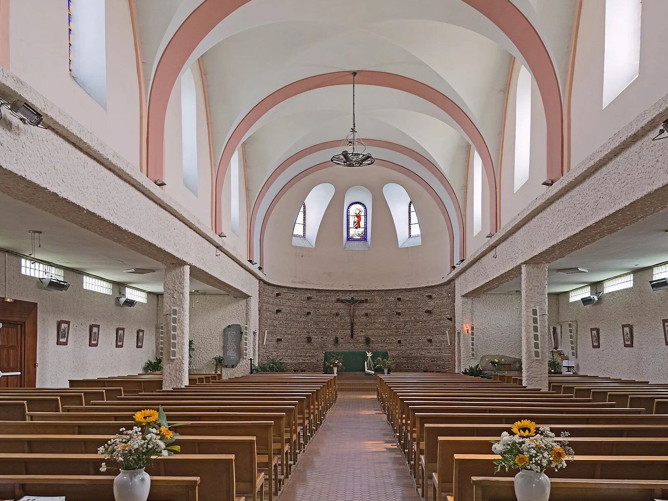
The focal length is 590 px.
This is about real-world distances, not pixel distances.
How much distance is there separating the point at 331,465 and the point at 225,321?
1291cm

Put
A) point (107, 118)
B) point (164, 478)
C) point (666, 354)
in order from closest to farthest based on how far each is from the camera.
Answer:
point (164, 478) → point (107, 118) → point (666, 354)

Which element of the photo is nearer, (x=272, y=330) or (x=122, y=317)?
(x=122, y=317)

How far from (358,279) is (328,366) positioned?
14.1 feet

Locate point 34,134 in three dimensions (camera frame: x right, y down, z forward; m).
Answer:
(-3.02, -1.17, 6.05)

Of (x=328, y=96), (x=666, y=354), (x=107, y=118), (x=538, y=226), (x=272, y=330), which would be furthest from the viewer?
(x=272, y=330)

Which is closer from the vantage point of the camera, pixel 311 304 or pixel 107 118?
pixel 107 118

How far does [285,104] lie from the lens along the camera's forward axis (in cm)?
1573

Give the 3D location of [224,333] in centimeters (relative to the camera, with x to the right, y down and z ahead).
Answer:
(-371, 282, 2011)

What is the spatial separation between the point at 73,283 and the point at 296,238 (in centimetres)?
1060

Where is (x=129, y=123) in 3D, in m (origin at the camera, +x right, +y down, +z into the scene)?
(-3.19, -1.97, 9.34)

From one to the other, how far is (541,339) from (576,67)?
4.86 metres

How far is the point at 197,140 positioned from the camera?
13321 millimetres

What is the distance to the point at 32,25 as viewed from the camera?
662cm

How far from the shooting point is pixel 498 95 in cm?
1383

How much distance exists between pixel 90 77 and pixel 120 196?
68.2 inches

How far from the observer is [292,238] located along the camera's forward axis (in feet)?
79.8

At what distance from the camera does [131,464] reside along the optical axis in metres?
3.11

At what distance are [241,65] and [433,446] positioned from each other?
10247mm

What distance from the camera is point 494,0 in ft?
32.4

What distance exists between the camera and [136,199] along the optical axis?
9.12 metres

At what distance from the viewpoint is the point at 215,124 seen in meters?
14.0

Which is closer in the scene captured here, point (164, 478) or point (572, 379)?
point (164, 478)
